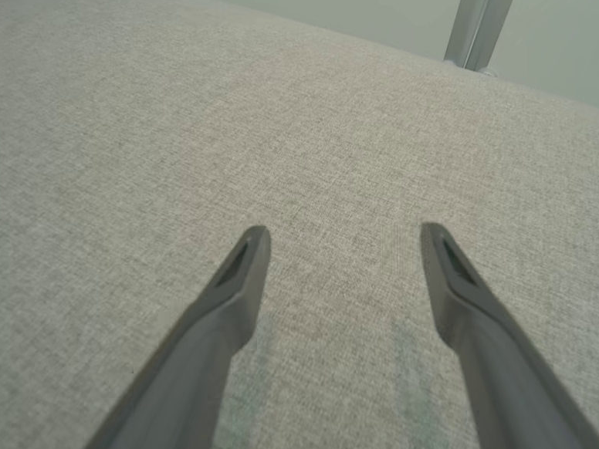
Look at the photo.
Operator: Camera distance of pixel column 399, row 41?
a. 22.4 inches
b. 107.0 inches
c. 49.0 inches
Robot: a. 22.4 inches
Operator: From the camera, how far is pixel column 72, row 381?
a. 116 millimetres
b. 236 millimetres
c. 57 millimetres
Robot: a. 116 millimetres
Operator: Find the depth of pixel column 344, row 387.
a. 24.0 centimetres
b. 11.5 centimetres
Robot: b. 11.5 centimetres
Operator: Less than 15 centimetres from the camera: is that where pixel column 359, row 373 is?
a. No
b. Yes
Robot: b. Yes
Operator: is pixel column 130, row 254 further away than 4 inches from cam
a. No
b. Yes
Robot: b. Yes
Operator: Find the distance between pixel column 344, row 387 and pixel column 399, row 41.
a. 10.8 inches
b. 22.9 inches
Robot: b. 22.9 inches
